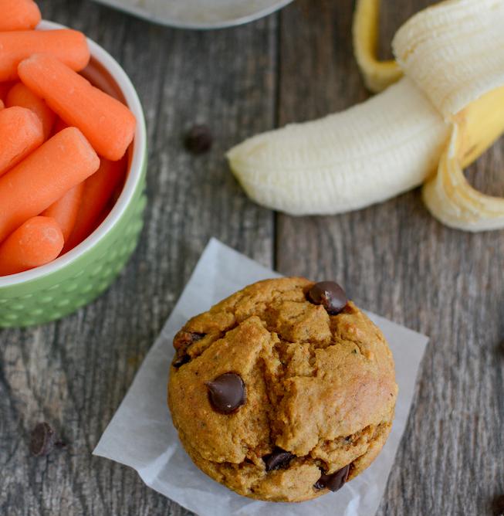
nearer the camera? the chocolate chip muffin at (282,390) or the banana at (345,154) chocolate chip muffin
Give me the range from the camera to the orange carrot at (81,103). Answer in inches. 11.5
distance from the chocolate chip muffin at (282,390) to the banana at (345,154), in inches? 3.7
Where along the depth axis is the chocolate chip at (227,392), counting from the camera, in inches? 11.1
